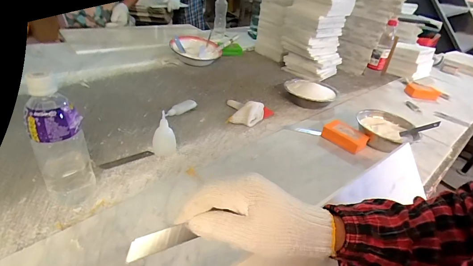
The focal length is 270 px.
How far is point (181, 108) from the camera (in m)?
0.681
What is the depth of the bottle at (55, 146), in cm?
40.1
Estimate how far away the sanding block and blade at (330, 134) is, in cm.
67.1
